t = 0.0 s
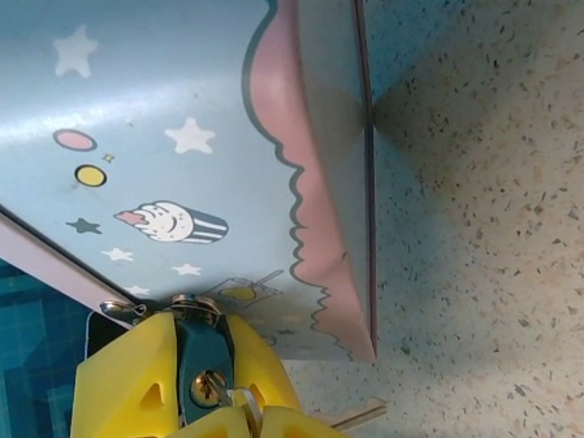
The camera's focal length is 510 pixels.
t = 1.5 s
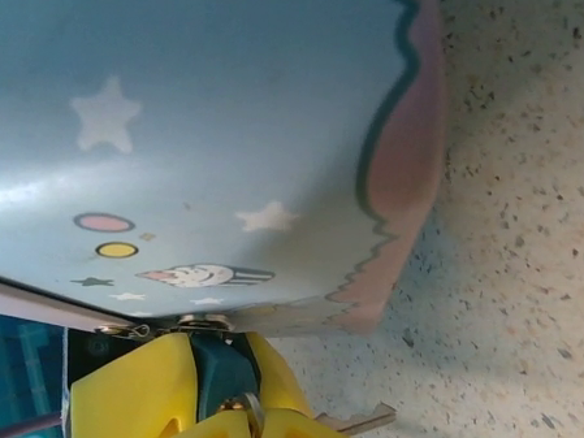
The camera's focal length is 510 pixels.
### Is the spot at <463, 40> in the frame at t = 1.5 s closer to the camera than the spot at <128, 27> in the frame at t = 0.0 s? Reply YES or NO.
NO

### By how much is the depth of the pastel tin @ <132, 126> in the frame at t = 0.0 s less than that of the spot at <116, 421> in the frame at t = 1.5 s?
34 mm

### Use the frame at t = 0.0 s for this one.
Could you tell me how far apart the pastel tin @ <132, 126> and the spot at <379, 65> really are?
193 mm

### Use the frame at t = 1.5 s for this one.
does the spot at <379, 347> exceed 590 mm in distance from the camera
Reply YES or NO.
NO

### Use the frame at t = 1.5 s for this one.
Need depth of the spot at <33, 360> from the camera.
643 mm

